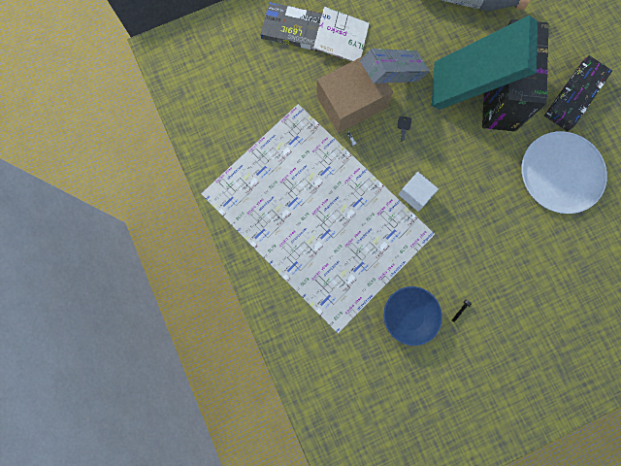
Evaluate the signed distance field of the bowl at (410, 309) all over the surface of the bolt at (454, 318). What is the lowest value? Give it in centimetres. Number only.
2.3

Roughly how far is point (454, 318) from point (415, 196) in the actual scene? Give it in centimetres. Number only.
18.7

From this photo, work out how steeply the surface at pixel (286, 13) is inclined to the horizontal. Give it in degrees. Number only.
0

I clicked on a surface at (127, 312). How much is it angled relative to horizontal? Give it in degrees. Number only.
90

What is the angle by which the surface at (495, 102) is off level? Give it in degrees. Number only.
90

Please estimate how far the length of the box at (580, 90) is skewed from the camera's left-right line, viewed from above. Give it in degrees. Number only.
53

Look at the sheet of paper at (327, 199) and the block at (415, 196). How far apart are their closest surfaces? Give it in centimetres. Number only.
0.5

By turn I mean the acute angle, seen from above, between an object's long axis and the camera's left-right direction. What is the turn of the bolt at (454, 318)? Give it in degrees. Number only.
49

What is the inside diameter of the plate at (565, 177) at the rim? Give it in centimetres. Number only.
12.7

